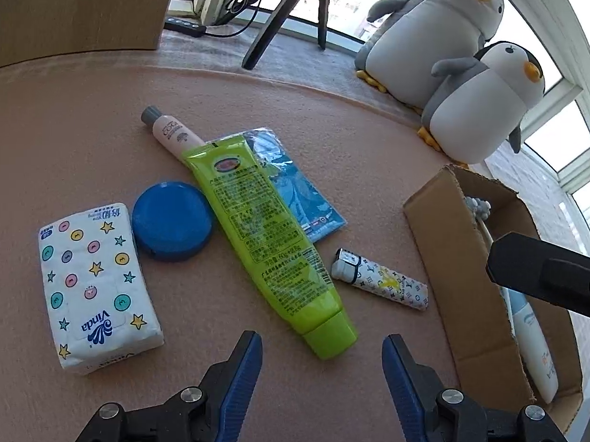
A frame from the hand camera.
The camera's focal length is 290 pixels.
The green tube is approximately 4.1 cm in width.
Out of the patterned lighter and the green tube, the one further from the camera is the patterned lighter.
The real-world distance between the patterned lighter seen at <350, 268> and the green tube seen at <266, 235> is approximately 6.2 cm.
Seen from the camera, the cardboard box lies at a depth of 21.8 cm.
